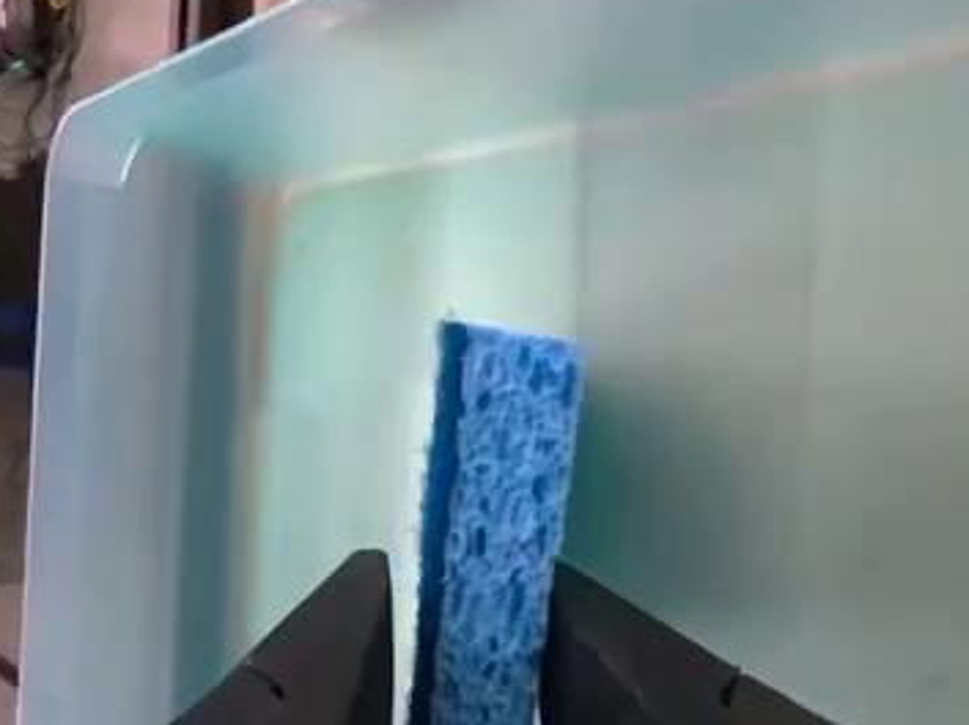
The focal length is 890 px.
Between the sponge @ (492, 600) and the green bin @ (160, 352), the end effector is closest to the sponge.
